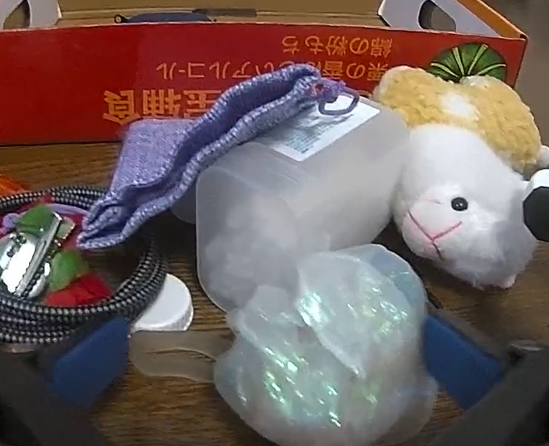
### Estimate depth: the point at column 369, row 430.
Estimated at 4.9 in.

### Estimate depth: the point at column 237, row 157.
Estimated at 6.7 in.

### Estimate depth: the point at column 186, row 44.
Estimated at 10.1 in.

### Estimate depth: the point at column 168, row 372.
Estimated at 7.2 in.

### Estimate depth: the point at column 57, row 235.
Estimated at 6.9 in.

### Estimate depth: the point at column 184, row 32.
Estimated at 9.9 in.

